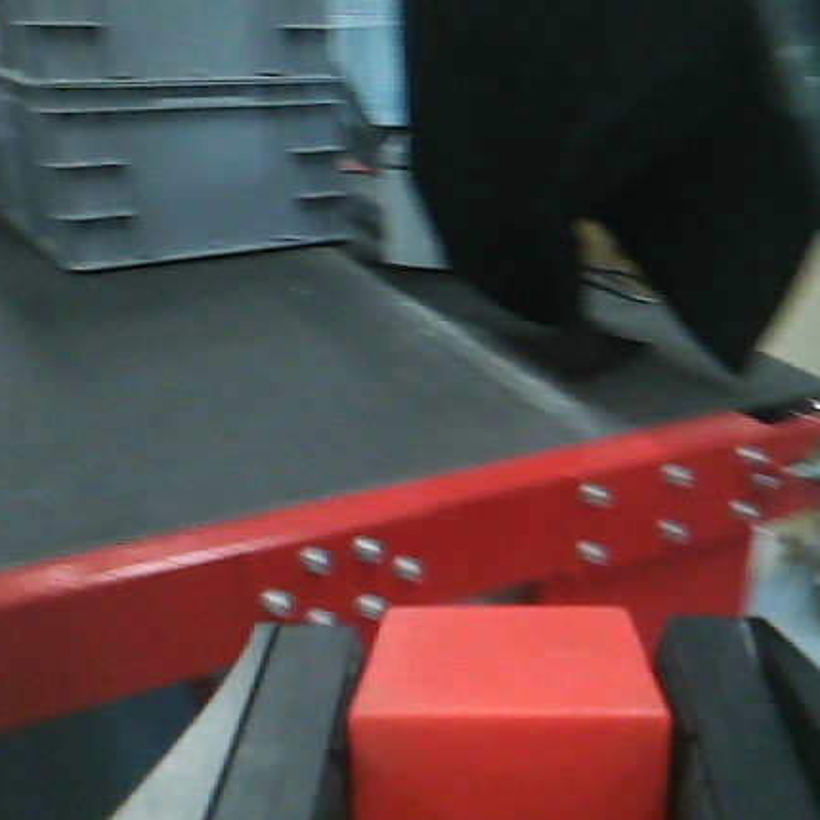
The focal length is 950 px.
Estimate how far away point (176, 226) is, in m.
1.318
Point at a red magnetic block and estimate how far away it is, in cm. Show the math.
Pixel: (509, 725)
Opposite edges: (352, 761), (668, 761)
Size in pixels = 668 - 352 = 316 px
Real size: about 3.1 cm
Depth = focal length * real size / size in pixels = 950 * 3.1 / 316 = 9.3 cm
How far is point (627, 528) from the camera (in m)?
0.785
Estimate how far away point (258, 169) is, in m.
1.350
